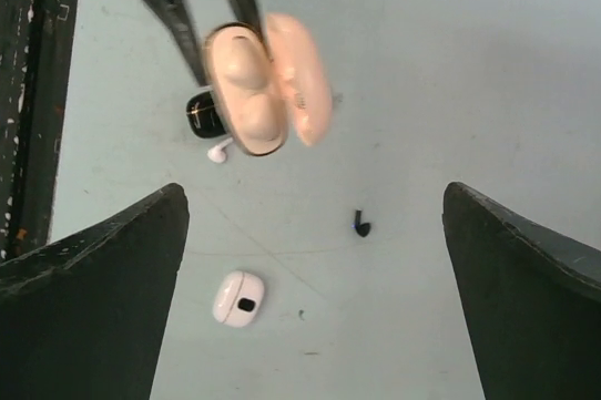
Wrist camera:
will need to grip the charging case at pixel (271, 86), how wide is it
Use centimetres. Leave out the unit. 4.2
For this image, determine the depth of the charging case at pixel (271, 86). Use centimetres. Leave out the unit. 18.1
